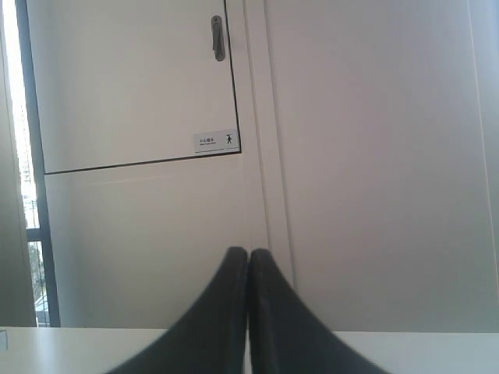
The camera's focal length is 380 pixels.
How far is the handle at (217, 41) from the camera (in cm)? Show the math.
Physical size ≈ 12.7 cm
Edges: (215, 15), (220, 61)
Size in pixels = sqrt((220 - 215)^2 + (61 - 15)^2) = 46 px
Depth = focal length * physical size / size in pixels = 380 * 12.7 / 46 = 104.9 cm
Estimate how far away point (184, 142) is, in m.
1.163
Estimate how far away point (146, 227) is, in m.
1.218
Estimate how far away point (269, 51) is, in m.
1.043
